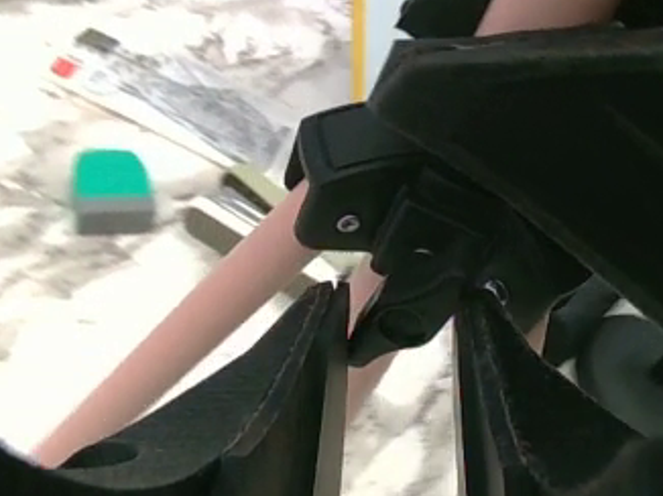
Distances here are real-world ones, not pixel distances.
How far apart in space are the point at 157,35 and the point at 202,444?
57.0cm

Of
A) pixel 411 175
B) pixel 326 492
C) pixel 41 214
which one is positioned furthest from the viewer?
pixel 41 214

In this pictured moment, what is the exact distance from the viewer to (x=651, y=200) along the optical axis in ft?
0.414

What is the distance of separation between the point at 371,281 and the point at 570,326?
0.371 meters

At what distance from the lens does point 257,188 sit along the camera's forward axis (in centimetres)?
51.0

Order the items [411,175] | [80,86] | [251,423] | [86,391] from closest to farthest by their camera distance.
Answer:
[251,423], [411,175], [86,391], [80,86]

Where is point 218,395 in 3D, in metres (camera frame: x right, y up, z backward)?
(-0.012, -0.017, -0.093)

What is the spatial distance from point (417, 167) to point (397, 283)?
0.072 ft

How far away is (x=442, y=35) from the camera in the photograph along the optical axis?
14.7cm

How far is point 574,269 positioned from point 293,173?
0.187ft

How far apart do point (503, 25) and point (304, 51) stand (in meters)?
0.542

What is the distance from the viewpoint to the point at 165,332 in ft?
0.608

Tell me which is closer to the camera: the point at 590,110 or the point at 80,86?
the point at 590,110

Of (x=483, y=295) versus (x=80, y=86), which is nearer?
(x=483, y=295)

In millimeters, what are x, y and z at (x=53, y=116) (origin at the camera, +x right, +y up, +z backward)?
(-176, 85, -533)

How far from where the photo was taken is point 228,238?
0.492m

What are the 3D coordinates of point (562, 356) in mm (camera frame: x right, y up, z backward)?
(148, -70, -502)

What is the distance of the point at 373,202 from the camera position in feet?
0.477

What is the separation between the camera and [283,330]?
0.117 metres

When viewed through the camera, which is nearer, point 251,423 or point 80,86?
point 251,423

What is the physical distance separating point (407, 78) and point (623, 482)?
9.6 centimetres

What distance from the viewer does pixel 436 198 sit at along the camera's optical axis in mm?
140

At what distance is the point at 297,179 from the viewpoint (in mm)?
157
